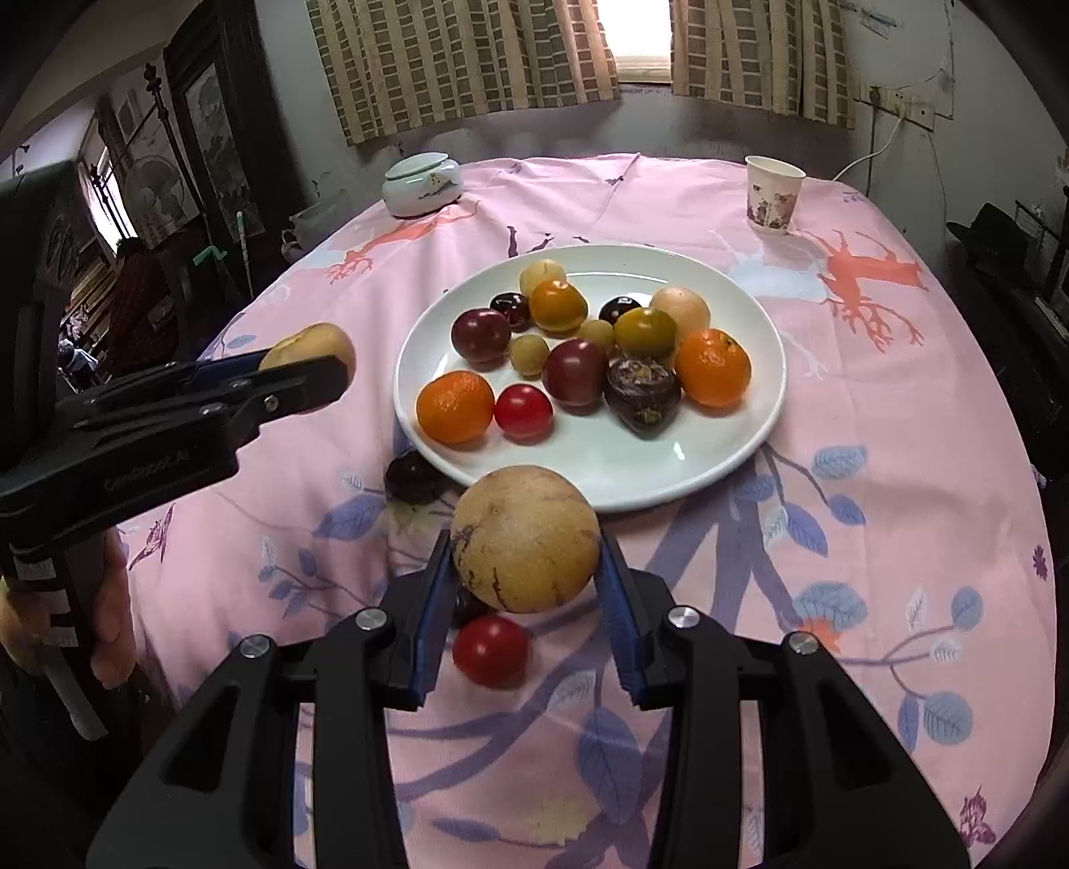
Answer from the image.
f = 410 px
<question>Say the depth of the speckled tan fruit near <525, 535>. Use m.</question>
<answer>It's about 0.099 m away.</answer>
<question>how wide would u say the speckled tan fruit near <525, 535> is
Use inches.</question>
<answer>Best guess: 1.6 in.</answer>
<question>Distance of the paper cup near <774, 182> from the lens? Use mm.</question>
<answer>It's about 320 mm away.</answer>
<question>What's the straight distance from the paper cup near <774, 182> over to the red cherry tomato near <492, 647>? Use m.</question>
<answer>I'd say 0.485 m.</answer>
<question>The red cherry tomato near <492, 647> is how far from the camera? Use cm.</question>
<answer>Somewhere near 15.4 cm.</answer>
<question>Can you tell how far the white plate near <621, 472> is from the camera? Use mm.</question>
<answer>Maybe 217 mm.</answer>
